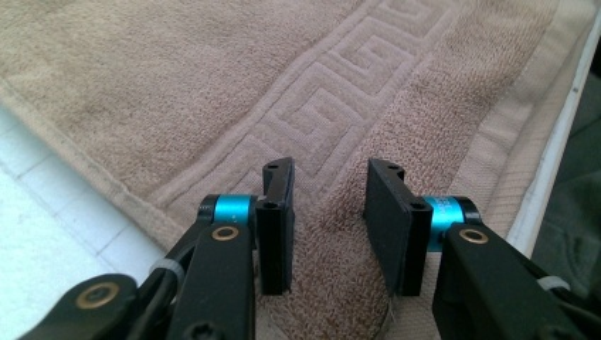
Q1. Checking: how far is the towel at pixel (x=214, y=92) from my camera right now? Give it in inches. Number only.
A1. 5.6

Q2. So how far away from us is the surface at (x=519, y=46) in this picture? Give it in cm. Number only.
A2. 17.0

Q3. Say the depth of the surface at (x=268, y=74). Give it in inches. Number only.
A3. 5.9

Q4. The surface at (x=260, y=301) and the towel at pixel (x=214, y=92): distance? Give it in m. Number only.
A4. 0.093

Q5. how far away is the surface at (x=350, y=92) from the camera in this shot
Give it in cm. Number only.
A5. 14.5

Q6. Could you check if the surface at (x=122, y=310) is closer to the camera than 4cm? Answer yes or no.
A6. No.

